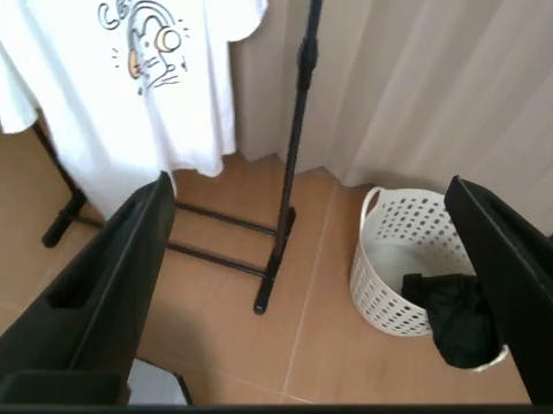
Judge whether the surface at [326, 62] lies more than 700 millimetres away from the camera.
yes
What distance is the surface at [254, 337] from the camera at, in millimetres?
1172 millimetres from the camera.
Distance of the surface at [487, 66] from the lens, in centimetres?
Approximately 93.1 centimetres.
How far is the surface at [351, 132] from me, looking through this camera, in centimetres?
The surface at [351, 132] sits about 128.0 centimetres away.
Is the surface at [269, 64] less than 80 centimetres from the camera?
no
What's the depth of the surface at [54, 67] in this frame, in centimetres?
63.7 centimetres.
